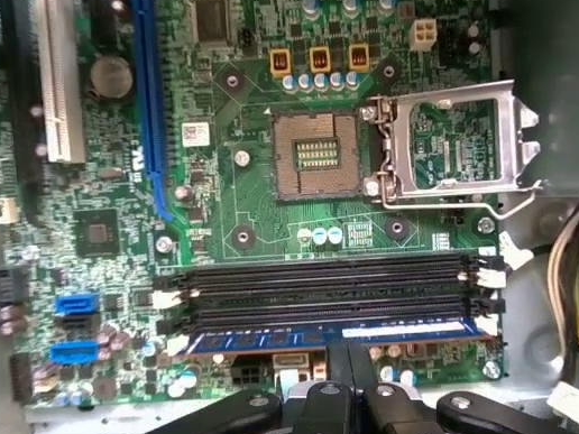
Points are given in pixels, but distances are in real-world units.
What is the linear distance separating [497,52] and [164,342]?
0.725ft

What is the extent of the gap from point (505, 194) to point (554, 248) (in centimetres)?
3.5

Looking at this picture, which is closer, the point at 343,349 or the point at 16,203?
the point at 343,349

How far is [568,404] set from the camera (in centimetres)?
18.9

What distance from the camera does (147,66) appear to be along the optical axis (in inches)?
8.22

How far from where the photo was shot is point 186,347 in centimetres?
20.5

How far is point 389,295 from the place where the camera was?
21.3cm

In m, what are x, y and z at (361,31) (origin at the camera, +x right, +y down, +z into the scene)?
(0.035, -0.089, 0.211)

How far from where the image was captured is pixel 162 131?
0.215 meters

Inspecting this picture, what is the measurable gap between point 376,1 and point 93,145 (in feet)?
0.505

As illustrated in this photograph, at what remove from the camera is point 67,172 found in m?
0.224

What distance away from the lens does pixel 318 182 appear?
0.704ft

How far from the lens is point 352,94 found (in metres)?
0.213

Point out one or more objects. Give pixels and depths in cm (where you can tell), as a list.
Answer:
- motherboard [293,116]: 21.4 cm
- ram [325,338]

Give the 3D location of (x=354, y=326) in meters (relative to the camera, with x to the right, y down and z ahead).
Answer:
(0.030, 0.052, 0.206)

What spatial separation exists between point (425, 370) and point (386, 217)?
0.262ft

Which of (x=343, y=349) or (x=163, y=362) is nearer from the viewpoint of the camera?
(x=343, y=349)

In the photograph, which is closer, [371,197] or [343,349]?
[343,349]
